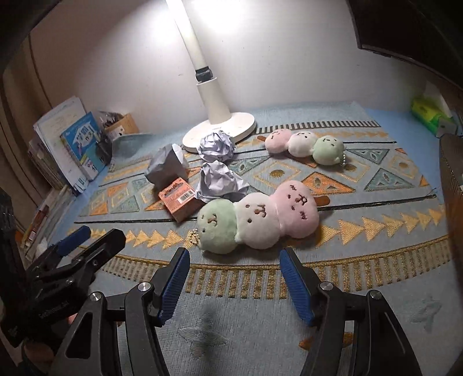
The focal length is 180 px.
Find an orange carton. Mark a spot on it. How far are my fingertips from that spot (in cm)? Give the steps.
Where the fingertips would meet: pixel (234, 254), depth ≈ 12.9 cm
Orange carton: pixel (177, 197), depth ≈ 21.3 cm
Ahead = object depth - fingertip depth = 21.3 - 12.9 = 8.4 cm
Right of the fingertips ≈ -7.0 cm
Down from the fingertips ≈ -4.6 cm
Straight-line distance = √(ahead² + right² + down²) = √(8.4² + (-7.0)² + (-4.6)²) = 11.9 cm
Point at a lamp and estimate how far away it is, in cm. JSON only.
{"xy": [238, 125], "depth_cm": 32.0}
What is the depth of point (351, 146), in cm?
22.0
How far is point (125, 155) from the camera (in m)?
0.45
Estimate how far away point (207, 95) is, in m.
0.31
